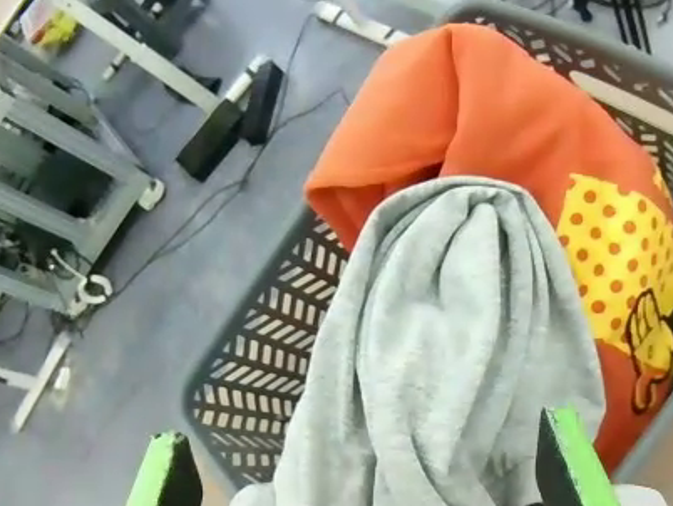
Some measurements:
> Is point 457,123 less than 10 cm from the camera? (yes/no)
no
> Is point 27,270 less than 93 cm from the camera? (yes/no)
no
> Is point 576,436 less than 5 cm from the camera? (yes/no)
no
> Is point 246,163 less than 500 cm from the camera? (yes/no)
yes
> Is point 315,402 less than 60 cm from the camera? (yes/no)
yes
